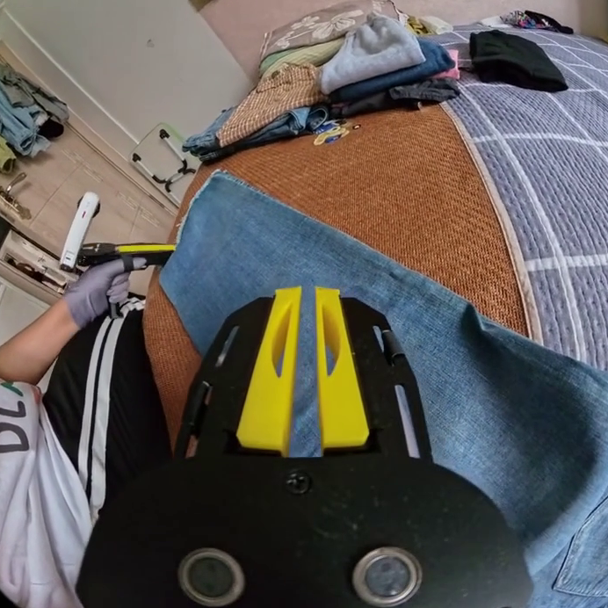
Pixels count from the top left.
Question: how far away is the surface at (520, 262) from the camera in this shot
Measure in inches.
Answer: That's 6.9 in.

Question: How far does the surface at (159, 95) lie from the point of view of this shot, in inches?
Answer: The camera is 36.5 in from the surface at (159, 95).

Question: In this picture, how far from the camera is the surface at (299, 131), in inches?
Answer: It's about 16.5 in away.

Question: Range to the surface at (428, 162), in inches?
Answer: Around 10.5 in.

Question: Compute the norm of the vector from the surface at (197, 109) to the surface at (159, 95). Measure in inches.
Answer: It comes to 10.1 in.

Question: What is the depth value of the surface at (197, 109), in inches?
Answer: It's roughly 40.0 in from the lens.

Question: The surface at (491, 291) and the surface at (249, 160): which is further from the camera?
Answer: The surface at (249, 160), it's more distant.

